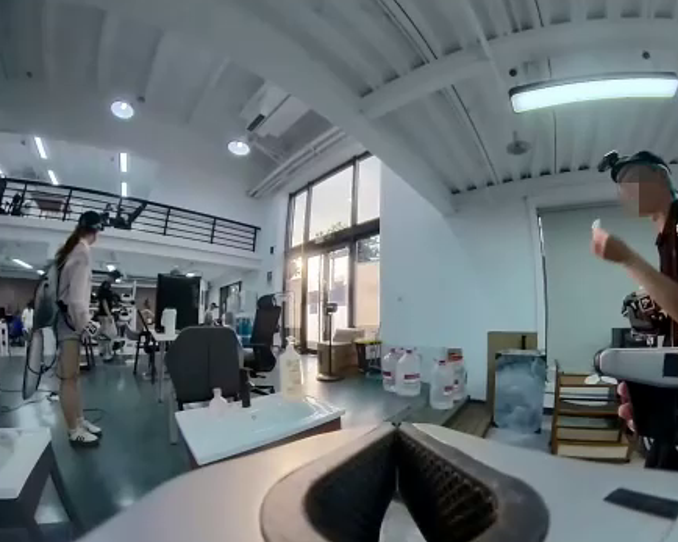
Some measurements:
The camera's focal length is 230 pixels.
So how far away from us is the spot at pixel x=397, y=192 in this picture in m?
3.93
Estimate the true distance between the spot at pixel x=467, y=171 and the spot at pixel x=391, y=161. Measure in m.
1.07
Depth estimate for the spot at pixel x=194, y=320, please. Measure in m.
1.97
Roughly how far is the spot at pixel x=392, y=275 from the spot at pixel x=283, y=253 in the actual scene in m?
3.75
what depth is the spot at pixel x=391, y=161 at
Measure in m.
2.23
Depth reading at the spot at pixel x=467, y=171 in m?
2.52
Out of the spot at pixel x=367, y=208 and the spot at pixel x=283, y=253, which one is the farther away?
spot at pixel x=283, y=253
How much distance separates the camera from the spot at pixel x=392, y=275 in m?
3.73
